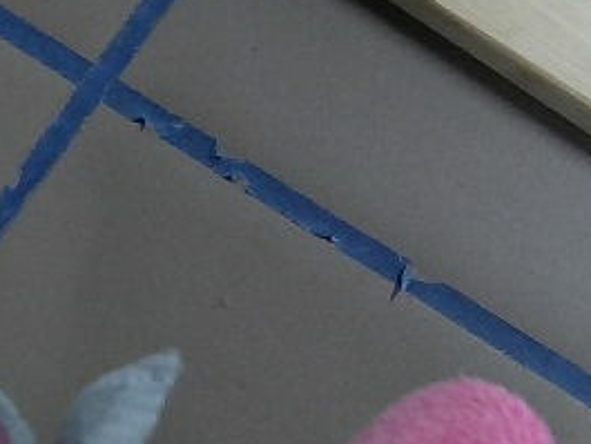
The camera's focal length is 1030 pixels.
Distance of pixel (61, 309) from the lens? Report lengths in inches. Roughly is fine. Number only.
14
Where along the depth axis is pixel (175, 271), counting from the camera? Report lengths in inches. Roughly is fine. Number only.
14
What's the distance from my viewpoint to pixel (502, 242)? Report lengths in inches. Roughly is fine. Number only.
14
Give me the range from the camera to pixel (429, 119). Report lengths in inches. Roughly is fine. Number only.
14
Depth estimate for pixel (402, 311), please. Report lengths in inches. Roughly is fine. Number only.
14
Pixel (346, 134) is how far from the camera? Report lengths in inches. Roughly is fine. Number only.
14
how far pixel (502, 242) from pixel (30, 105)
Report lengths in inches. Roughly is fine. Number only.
7
